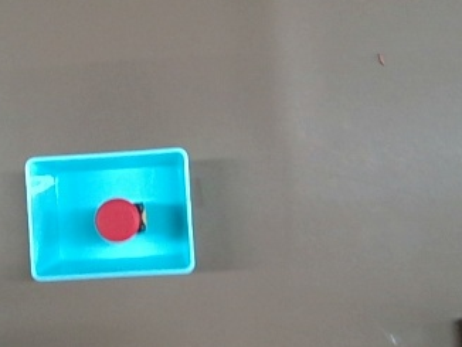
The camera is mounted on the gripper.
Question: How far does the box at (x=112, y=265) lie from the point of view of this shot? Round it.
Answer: about 0.51 m

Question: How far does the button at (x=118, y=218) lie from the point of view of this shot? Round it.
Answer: about 0.47 m

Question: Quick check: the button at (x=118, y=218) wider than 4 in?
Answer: no

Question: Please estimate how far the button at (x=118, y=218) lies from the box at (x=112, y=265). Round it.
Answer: about 0.06 m

